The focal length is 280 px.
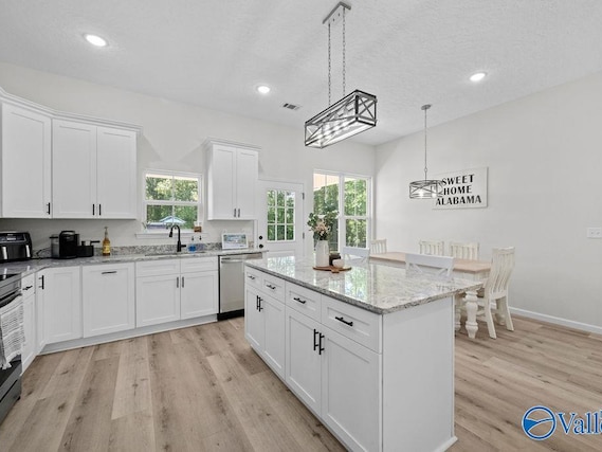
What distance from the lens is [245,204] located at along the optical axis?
14.2 ft

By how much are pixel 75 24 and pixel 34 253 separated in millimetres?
2411

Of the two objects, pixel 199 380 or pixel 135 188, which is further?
pixel 135 188

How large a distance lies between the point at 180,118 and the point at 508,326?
16.8 ft

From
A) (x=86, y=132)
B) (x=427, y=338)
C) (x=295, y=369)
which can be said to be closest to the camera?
(x=427, y=338)

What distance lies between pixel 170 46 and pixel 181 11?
56 centimetres

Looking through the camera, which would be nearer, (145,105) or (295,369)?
(295,369)

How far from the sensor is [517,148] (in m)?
3.82

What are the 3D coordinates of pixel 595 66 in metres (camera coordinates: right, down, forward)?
(3.30, -1.79, 3.01)

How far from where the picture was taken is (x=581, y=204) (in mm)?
3268

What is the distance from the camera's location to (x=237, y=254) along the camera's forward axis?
3.91 meters

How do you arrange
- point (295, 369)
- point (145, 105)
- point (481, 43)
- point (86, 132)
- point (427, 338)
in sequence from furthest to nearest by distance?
point (145, 105) > point (86, 132) > point (481, 43) > point (295, 369) > point (427, 338)

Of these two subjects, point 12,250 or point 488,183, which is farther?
point 488,183

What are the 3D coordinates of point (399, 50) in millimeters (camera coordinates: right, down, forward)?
(999, -1769, 2791)

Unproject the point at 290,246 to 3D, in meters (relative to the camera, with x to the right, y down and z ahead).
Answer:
(-0.18, 0.36, 5.06)

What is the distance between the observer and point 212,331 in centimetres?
347

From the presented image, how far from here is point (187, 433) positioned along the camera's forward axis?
1.81 meters

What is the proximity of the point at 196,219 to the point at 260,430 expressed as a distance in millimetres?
3152

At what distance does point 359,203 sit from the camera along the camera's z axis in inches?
239

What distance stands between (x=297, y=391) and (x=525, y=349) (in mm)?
2452

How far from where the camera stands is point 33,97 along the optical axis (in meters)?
3.32

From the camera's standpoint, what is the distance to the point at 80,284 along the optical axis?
3021 millimetres

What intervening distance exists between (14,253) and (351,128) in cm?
355
